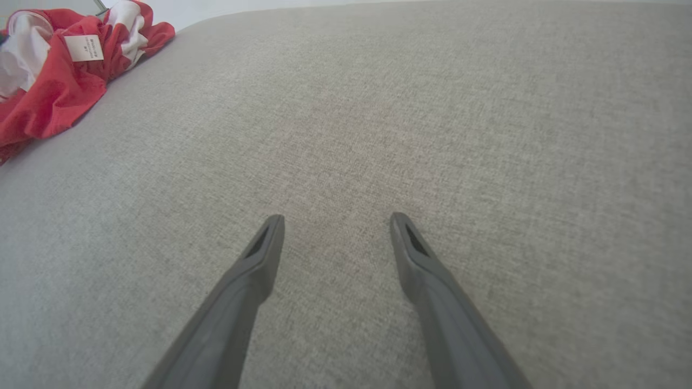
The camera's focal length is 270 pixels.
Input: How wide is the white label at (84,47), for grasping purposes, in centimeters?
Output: roughly 3.3 centimeters
